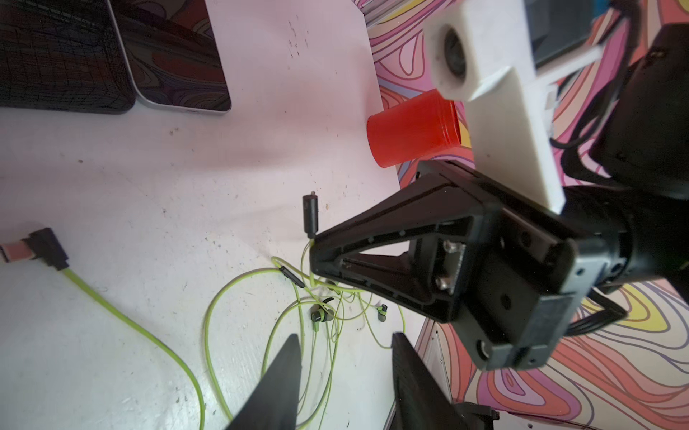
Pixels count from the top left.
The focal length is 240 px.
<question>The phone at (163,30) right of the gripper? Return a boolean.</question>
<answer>false</answer>
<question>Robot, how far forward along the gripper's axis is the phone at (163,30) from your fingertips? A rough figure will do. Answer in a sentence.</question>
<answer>Only counting the approach direction, the phone at (163,30) is forward of the fingertip plane by 6 inches.</answer>
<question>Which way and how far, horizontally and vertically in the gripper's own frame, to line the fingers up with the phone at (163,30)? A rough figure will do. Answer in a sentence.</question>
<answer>Aligning the claw with the phone at (163,30) in the gripper frame takes 5 inches left and 5 inches up.</answer>
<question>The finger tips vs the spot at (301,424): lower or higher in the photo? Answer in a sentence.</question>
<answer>In the photo, the finger tips appear higher than the spot at (301,424).</answer>
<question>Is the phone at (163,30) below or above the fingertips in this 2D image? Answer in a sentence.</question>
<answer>In the 2D image, the phone at (163,30) is above the fingertips.</answer>
